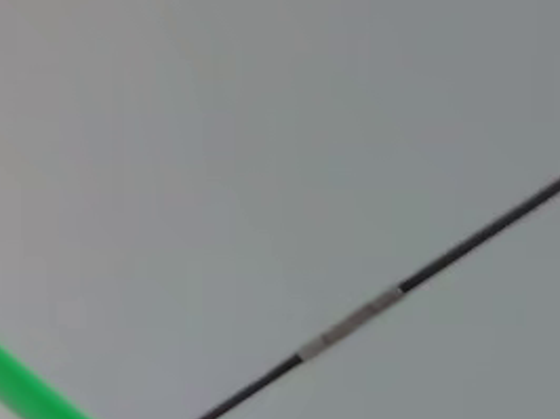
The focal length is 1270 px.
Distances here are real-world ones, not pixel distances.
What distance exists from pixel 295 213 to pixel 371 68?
0.180 feet

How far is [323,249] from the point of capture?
0.431 metres

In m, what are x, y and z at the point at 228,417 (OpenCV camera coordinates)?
(-0.018, 0.074, 0.448)

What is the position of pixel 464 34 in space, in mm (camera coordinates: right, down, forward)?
(57, -54, 408)

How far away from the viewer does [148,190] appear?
18.24 inches

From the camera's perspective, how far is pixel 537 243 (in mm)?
395

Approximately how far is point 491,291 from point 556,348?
27 millimetres

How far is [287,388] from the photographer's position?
1.434 feet

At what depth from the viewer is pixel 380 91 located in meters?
0.421

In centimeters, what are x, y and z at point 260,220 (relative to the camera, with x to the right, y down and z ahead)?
(-0.7, 0.4, 44.2)

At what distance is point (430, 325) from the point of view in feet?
1.351

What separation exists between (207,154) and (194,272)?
0.042m

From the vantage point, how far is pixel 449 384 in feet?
1.340

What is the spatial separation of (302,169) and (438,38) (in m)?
0.063

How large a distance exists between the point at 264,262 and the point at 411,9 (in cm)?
9.8

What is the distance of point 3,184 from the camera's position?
0.494 metres

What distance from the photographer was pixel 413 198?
41.6 cm

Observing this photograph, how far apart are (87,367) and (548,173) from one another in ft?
0.618
